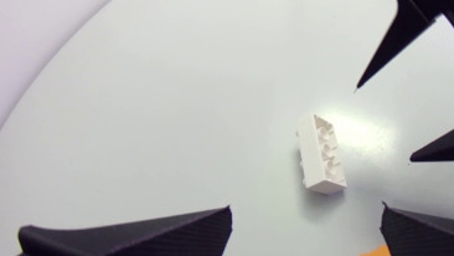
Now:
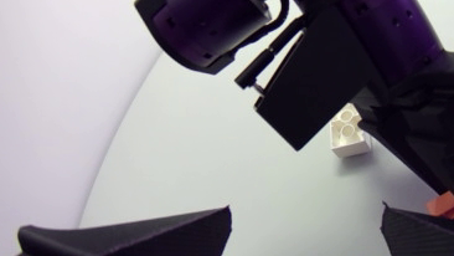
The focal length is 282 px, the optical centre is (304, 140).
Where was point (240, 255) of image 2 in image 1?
out of view
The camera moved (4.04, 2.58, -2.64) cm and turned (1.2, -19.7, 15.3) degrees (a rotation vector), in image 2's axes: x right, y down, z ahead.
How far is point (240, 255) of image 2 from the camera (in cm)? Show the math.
Match in image 1: out of view, so can't triangulate
Depth by eye ≈ 25.9 cm
